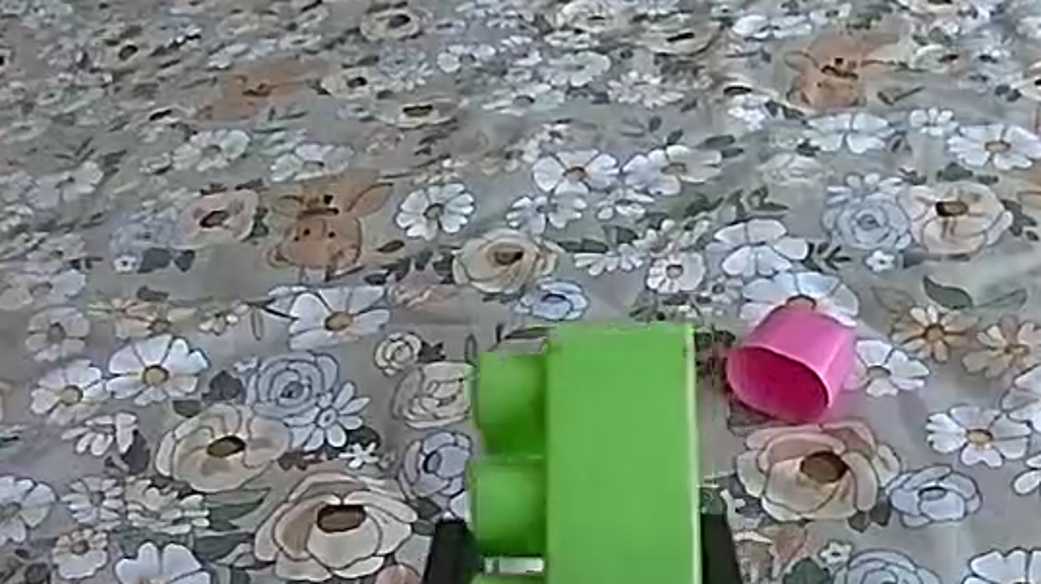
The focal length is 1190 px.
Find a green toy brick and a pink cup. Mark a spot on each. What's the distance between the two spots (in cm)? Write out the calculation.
Green toy brick: at (610, 555), depth ≈ 10.5 cm
Pink cup: at (794, 356), depth ≈ 69.7 cm
Gap across the image ≈ 12.9 cm
Depth gap = 69.7 - 10.5 = 59.2 cm
Distance = √(gap across the image² + depth gap²) = √(12.9² + 59.2²) = 60.6 cm
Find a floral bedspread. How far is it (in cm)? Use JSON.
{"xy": [242, 246], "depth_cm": 96.3}
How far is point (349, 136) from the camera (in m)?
1.128
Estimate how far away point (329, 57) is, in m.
1.318
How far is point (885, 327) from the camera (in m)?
0.775
